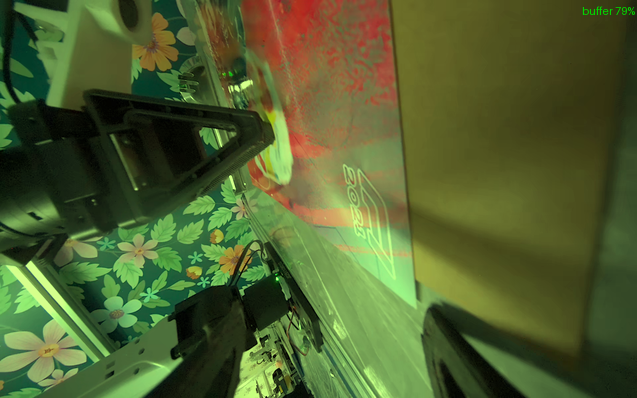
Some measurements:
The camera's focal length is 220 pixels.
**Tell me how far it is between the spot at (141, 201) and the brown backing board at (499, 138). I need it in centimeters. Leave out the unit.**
16.4

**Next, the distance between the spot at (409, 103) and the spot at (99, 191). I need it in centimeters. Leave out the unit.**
15.9

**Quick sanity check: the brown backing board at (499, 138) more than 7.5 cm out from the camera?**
No

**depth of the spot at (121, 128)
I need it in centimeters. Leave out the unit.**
12.0

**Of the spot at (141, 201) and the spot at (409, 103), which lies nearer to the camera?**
spot at (409, 103)

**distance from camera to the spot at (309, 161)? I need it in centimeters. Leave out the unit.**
14.1

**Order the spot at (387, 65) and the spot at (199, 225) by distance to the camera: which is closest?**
spot at (387, 65)

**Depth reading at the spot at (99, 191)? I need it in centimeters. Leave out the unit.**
12.0

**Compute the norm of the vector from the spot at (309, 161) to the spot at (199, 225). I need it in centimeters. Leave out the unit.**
55.2

